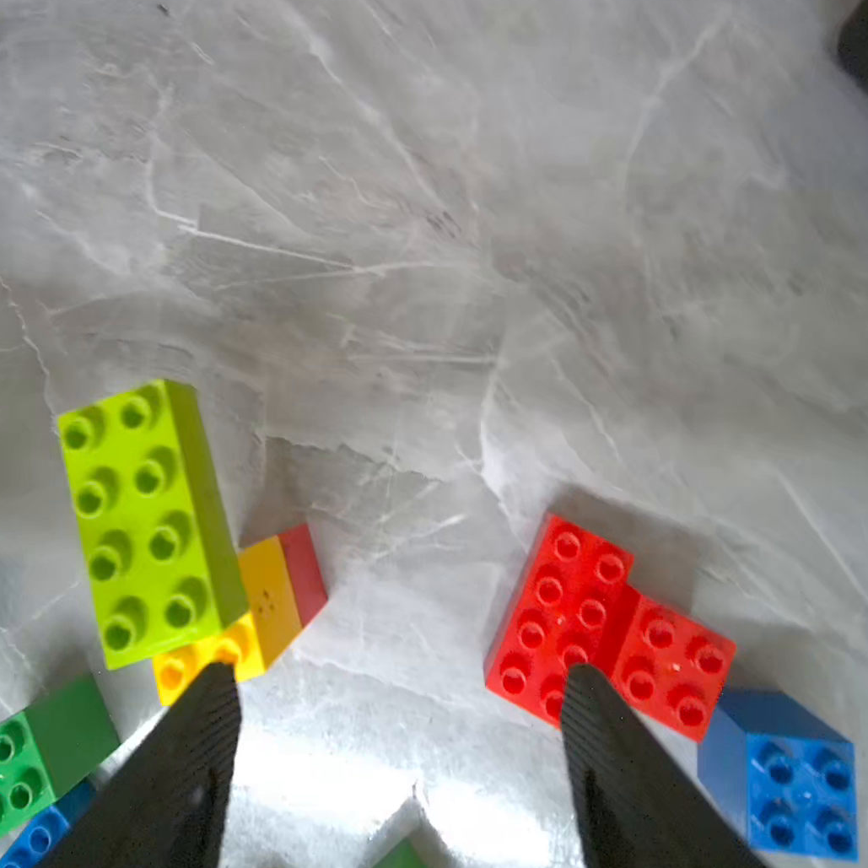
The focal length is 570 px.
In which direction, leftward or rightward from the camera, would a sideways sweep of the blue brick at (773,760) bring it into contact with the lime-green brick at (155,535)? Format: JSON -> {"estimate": "leftward"}
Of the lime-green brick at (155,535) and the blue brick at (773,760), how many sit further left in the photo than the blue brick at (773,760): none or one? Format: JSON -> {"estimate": "one"}
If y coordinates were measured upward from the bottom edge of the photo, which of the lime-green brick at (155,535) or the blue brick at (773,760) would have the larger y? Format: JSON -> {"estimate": "the lime-green brick"}
